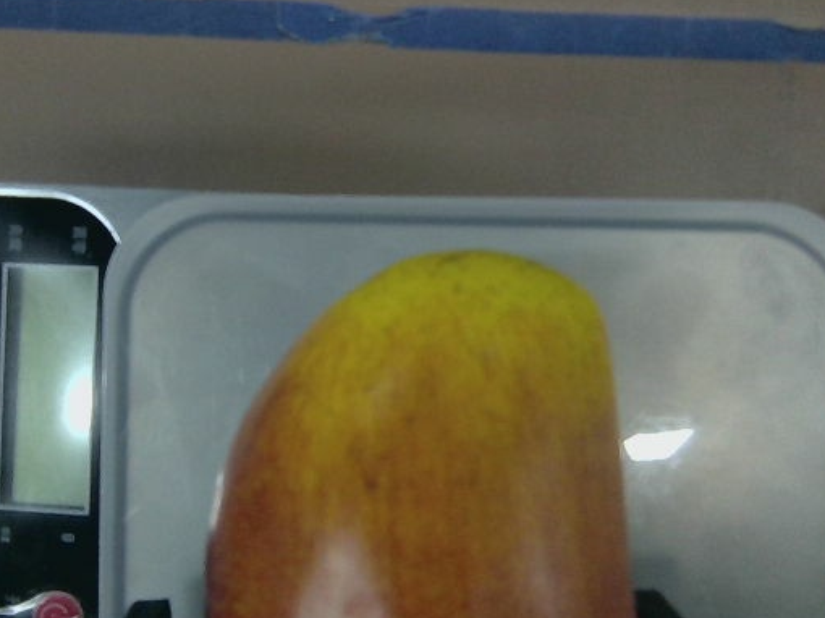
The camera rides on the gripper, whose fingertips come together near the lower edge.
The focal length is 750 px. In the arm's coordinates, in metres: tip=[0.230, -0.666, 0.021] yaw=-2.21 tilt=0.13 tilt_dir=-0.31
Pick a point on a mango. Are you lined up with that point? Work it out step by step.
Mango: at (419, 567)
Spot straight below the gripper: (388, 577)
Gap right in the image ≈ 0.003 m
Gap up in the image ≈ 0.027 m
Image right, in the arm's axes = (cos(yaw), sin(yaw)) = (cos(-2.21), sin(-2.21)) = (-0.597, -0.803)
Image up, in the arm's axes = (-sin(yaw), cos(yaw)) = (0.803, -0.597)
Move = gap right * image right + gap up * image up = 0.003 * (-0.597, -0.803) + 0.027 * (0.803, -0.597) = (0.020, -0.019) m
Goal = tip + move = (0.230, -0.666) + (0.020, -0.019) = (0.250, -0.685) m
Distance to move = sqrt(0.020^2 + (-0.019)^2) = 0.028 m
Lined up (within 0.02 m)? 0.028 >= 0.02, so no
